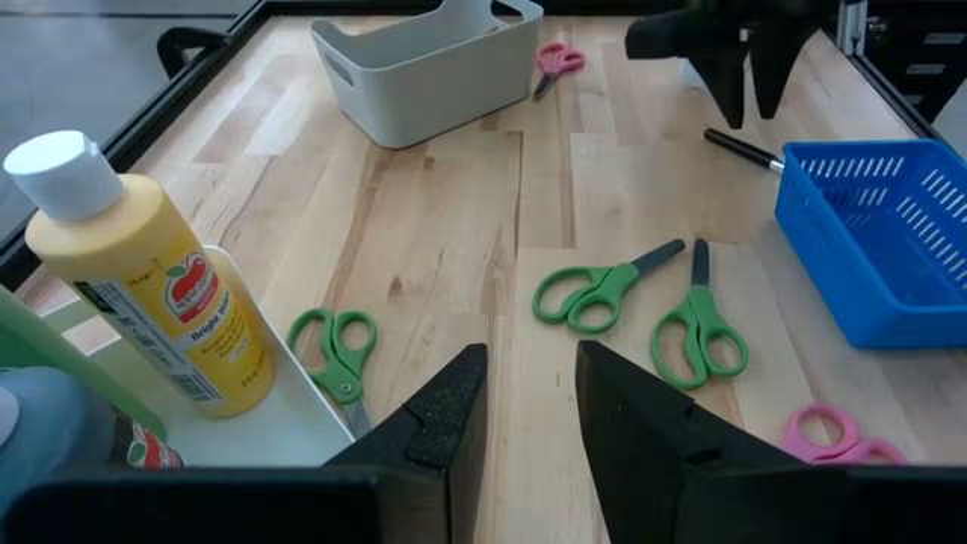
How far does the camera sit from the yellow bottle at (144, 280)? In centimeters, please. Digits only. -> 19
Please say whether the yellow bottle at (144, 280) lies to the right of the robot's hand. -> nope
